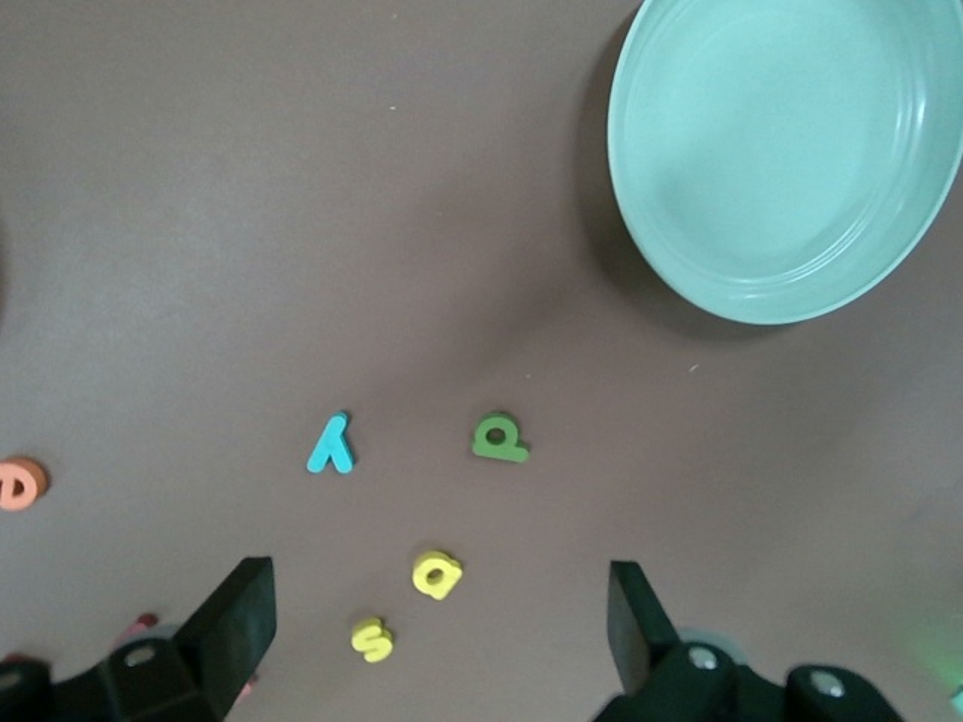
Should the end effector go left or right so it's aligned with the green plate near (783, 151)? -> Easy: right.
Does the TCP fall short of the green plate near (783, 151) after 4 inches along its heading? (Y/N) -> Y
In the gripper's own coordinates, how far up or down is the green plate near (783, 151) from its approach axis? -> Shift 6 inches up to line up.
